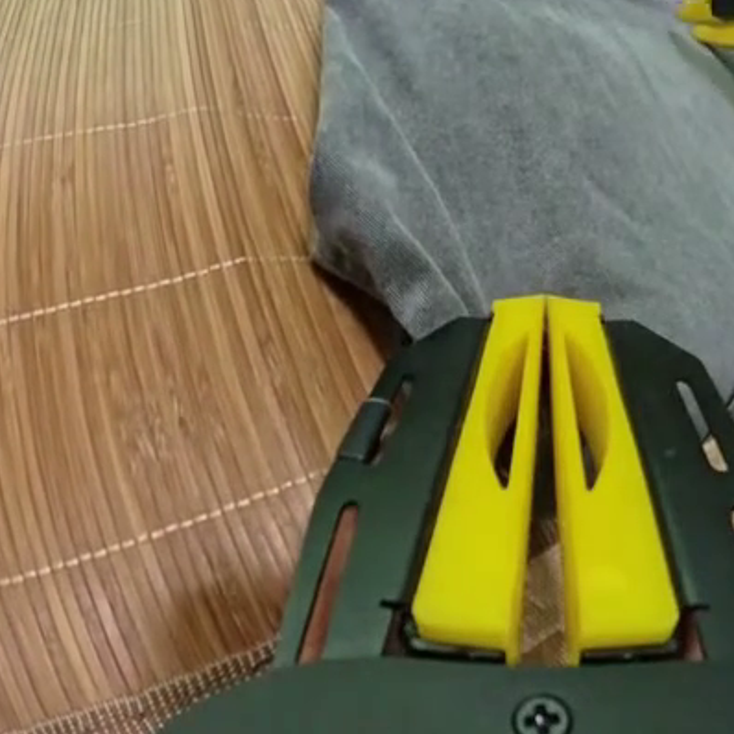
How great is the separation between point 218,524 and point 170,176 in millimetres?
114

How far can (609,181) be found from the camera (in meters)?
0.194

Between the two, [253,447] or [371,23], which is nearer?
[253,447]

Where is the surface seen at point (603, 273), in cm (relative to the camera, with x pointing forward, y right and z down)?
(17.6, 8.6, -3.4)

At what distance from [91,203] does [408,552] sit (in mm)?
153

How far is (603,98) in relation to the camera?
0.699 ft

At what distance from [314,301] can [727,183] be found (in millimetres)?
221

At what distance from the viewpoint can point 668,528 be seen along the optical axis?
2.59 inches

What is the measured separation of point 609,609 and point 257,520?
9.7cm

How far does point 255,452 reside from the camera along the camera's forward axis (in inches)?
5.64

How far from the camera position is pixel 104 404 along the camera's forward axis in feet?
0.456

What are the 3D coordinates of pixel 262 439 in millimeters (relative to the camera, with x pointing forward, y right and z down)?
(145, -29, 20)

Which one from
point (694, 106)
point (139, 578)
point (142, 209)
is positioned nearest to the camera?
point (139, 578)

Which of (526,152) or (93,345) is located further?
(526,152)

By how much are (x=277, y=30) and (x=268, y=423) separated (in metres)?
0.187

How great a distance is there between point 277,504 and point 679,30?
0.377m

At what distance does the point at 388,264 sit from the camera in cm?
15.5

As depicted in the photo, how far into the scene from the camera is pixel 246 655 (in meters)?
0.121

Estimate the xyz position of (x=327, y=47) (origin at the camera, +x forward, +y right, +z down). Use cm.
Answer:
(19.1, -2.4, -12.7)

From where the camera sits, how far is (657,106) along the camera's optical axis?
22.5 centimetres

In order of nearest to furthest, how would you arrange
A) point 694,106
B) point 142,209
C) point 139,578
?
point 139,578, point 142,209, point 694,106

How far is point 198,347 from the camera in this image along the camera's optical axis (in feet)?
0.498

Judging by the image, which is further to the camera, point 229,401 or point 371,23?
point 371,23
